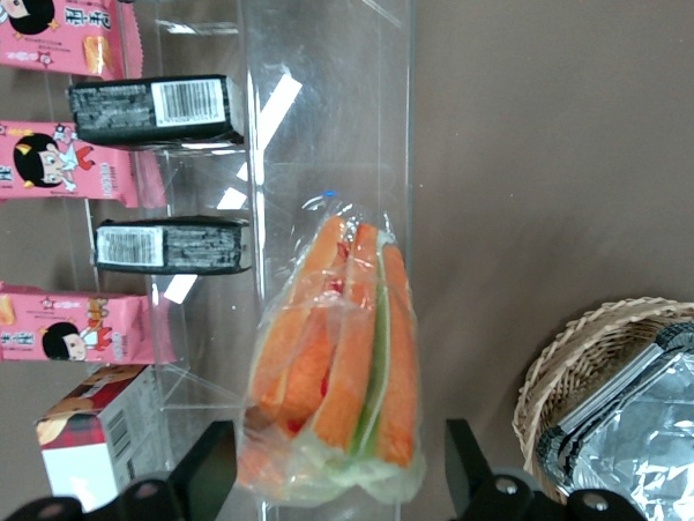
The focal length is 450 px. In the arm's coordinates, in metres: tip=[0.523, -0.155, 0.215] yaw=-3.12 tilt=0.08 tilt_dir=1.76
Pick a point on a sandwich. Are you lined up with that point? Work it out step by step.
Sandwich: pixel (334, 364)
Where the gripper would land: (343, 430)
Error right in the picture ≈ -0.001 m
Error up in the picture ≈ 0.029 m
Picture right, in the arm's axes = (cos(yaw), sin(yaw)) = (cos(-3.12), sin(-3.12)) = (-1.000, -0.022)
Picture up, in the arm's axes = (-sin(yaw), cos(yaw)) = (0.022, -1.000)
Move = error right · picture right + error up · picture up = -0.001 · (-1.000, -0.022) + 0.029 · (0.022, -1.000) = (0.002, -0.029) m
Target = tip + move = (0.523, -0.155) + (0.002, -0.029) = (0.525, -0.184) m
Distance to move = √(0.002² + (-0.029)²) = 0.029 m
Lined up (within 0.02 m)? 0.029 ≥ 0.02, so no
